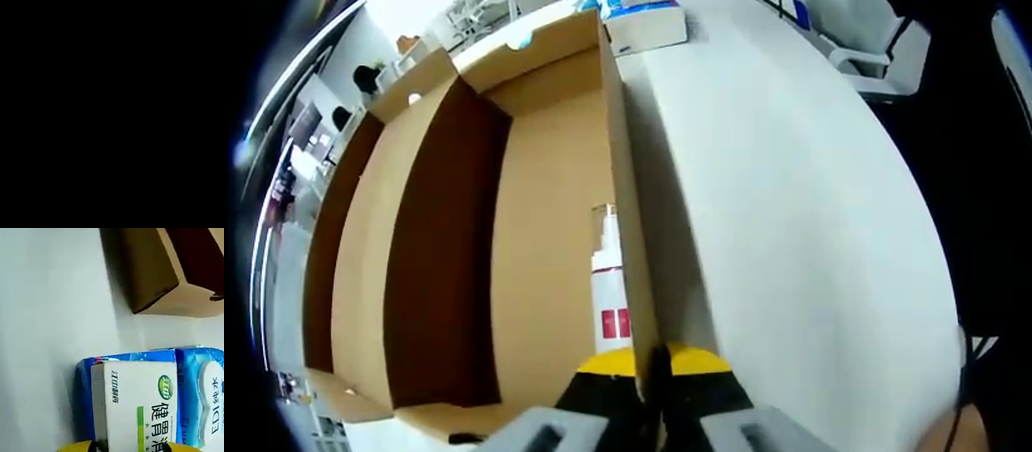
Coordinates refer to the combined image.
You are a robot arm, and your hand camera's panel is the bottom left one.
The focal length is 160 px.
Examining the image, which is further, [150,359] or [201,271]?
[201,271]

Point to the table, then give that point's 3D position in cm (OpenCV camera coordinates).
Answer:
(33, 313), at (-9.2, -3.5, 17.8)

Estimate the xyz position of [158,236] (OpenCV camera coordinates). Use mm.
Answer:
(50, -123, 157)

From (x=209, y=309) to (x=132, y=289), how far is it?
127 millimetres

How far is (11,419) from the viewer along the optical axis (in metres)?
0.142

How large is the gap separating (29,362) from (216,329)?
0.337 m

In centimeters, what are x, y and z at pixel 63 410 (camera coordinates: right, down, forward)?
(-5.5, 7.7, 16.6)

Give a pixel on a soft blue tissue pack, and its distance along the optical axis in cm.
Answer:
(204, 398), 15.9 cm

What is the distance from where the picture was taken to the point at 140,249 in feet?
0.641

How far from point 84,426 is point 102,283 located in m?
0.186

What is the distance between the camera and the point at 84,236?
22.8cm

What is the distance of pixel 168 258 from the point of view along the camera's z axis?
151 mm

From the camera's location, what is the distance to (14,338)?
0.165m

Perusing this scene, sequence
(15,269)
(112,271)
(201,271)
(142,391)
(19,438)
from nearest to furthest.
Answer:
(142,391), (19,438), (15,269), (112,271), (201,271)

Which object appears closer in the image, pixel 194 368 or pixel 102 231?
pixel 194 368

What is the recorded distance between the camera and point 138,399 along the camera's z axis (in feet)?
0.301

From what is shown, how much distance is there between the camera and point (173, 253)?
0.296 meters

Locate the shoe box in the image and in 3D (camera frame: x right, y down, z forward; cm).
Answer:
[173, 267], at (6.0, -7.7, 14.7)

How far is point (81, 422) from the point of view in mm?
169

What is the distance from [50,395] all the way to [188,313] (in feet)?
0.767
